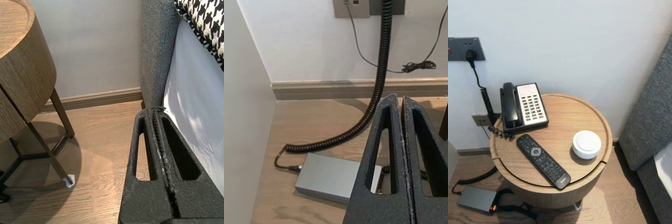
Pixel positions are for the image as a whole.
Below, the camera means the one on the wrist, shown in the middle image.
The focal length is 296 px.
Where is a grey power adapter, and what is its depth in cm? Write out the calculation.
Pixel: (329, 177)
Endpoints: (322, 198), (330, 157)
Span in pixels = √((330 - 322)² + (198 - 157)²) = 42 px
Physical span ≈ 11.2 cm
Depth = focal length × physical span / span in pixels = 296 × 11.2 / 42 = 78.9 cm
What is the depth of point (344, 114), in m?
0.977
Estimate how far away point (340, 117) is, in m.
0.970
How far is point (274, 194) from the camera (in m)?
0.829
